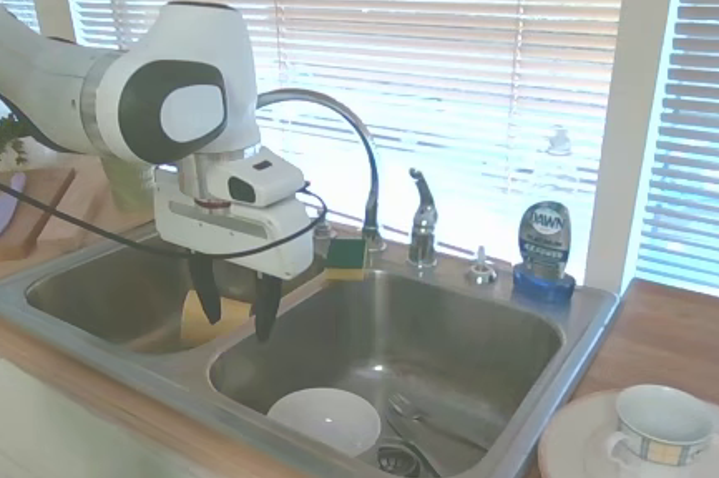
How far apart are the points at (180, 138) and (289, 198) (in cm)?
12.9
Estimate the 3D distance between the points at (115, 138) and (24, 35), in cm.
11.8
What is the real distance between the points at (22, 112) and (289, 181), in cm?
24.0
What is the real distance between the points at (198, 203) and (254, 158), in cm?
7.6
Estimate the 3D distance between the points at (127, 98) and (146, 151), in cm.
4.4
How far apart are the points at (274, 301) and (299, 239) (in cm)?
9.4
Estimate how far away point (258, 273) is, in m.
0.675
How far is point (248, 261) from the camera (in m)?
0.666
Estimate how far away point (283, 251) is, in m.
0.625
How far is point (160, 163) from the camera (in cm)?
54.3
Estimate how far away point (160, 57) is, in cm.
53.1
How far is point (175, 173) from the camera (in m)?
0.705
